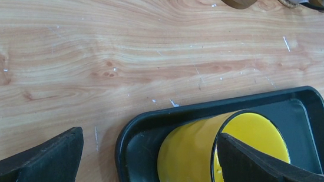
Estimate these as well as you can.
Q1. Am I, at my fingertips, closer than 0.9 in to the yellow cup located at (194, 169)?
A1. Nope

